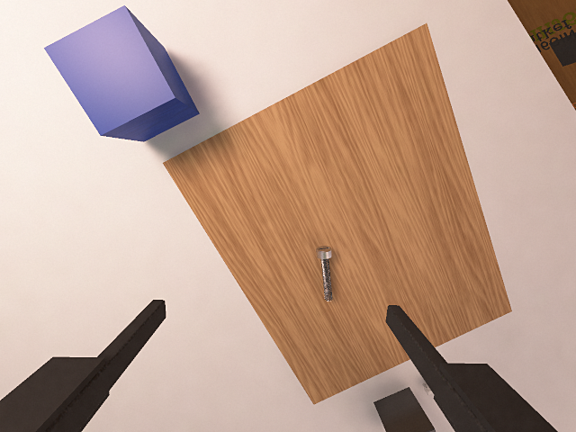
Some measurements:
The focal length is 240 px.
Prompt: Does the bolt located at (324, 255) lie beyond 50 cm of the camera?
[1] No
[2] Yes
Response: 1

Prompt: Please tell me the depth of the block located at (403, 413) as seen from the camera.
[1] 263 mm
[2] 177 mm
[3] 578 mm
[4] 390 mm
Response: 1

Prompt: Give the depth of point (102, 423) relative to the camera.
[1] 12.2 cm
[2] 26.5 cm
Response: 2

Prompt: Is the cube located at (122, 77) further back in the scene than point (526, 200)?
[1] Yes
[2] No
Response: 2

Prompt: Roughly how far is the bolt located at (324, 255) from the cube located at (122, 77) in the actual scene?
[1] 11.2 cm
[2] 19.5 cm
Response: 2

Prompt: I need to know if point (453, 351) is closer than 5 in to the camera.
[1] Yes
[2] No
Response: 2

